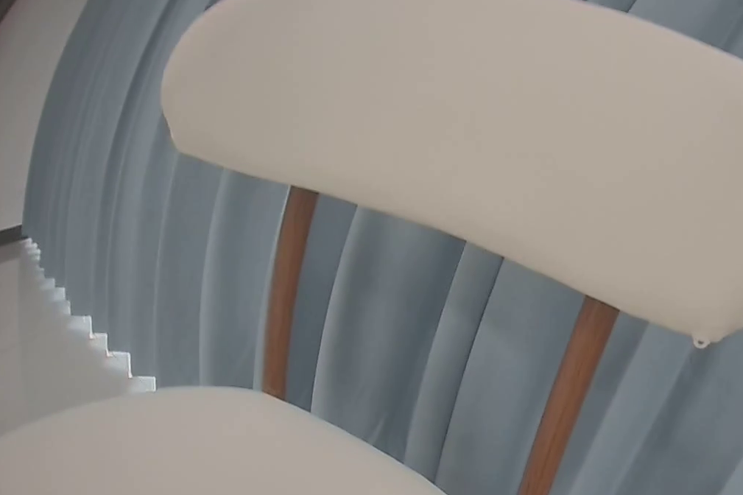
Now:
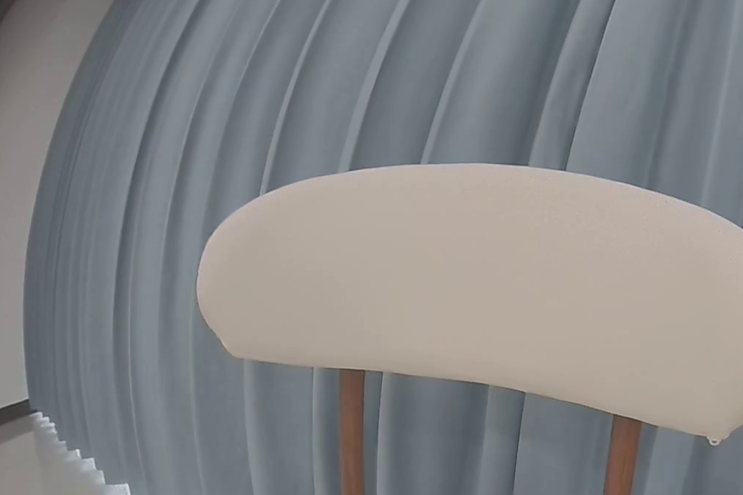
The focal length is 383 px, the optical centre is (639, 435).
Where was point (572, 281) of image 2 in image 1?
[573, 105]
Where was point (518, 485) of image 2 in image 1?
[467, 376]
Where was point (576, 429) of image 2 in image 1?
[547, 327]
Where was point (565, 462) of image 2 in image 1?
[526, 362]
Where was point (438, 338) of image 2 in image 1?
[397, 156]
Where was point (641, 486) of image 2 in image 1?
[603, 410]
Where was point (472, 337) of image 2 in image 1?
[435, 160]
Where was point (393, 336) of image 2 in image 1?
[348, 146]
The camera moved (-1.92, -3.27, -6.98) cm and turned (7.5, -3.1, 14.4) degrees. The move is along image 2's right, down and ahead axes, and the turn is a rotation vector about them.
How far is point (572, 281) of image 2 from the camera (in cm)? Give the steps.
Match in image 1: (573, 105)
Lens distortion: too large to triangulate
Depth ≈ 26.0 cm
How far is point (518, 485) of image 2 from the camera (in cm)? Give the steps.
Match in image 1: (467, 376)
Lens distortion: too large to triangulate
Depth ≈ 51.9 cm
